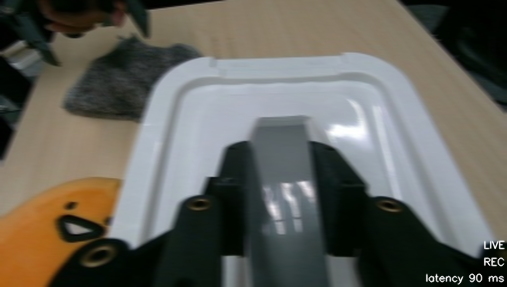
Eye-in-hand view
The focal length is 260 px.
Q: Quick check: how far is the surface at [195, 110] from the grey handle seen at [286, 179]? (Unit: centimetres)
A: 10.4cm.
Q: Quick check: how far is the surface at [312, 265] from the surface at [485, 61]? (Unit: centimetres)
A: 175.0cm.
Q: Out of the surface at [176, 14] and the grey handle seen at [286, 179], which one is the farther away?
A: The surface at [176, 14].
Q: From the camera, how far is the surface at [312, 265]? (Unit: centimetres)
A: 7.0cm.
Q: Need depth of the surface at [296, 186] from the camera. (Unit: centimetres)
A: 8.3cm.
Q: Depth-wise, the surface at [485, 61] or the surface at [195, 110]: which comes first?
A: The surface at [195, 110].
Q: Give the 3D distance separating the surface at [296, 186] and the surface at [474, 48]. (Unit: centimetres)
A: 175.4cm.
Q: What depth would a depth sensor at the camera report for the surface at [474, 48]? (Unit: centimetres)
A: 133.2cm.
